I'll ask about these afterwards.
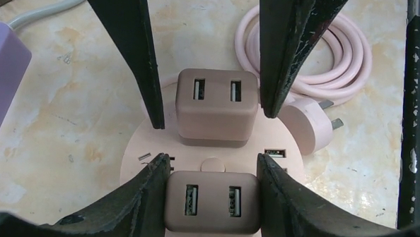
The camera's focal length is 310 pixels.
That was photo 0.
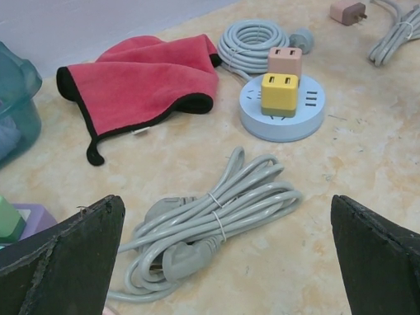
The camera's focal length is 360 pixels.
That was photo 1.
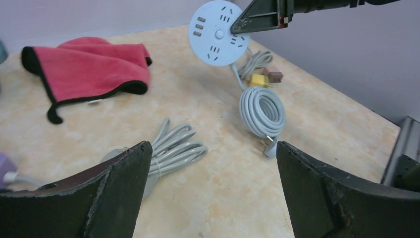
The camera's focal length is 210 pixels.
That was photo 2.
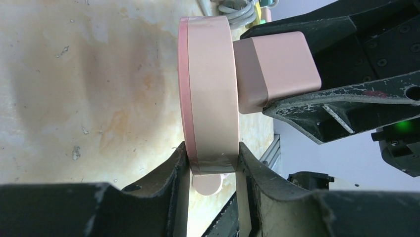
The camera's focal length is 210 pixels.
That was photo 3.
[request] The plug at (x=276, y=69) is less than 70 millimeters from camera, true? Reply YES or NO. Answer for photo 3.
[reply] NO
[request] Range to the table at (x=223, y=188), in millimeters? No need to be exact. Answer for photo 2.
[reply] 334 millimeters
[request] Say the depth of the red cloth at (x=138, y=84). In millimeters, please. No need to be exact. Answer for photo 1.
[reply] 514 millimeters
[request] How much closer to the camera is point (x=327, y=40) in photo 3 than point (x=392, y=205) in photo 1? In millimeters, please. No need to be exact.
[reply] 206 millimeters
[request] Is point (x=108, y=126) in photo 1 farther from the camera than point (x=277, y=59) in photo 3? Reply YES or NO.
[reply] YES
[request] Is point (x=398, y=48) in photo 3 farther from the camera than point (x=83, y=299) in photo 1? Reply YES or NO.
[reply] YES
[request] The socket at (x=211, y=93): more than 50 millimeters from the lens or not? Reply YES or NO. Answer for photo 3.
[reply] YES
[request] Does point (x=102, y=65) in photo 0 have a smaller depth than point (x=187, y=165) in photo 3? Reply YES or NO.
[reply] NO
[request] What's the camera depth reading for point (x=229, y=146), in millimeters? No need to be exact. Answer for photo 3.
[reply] 112 millimeters
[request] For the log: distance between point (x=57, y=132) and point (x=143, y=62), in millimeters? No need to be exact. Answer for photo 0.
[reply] 133 millimeters
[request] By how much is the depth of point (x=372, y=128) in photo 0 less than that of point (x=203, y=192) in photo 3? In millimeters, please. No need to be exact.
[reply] 35 millimeters
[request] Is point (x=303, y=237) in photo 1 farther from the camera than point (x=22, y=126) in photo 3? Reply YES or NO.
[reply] YES
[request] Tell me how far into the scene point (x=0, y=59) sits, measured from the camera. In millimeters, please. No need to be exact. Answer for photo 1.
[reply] 523 millimeters
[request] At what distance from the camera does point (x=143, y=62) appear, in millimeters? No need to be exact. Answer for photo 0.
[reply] 120 millimeters
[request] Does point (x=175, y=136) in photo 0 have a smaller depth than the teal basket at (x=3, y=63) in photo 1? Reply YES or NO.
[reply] YES
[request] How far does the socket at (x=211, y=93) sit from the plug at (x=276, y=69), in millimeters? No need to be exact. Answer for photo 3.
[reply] 42 millimeters
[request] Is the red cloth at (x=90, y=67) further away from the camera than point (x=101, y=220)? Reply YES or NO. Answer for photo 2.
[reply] YES
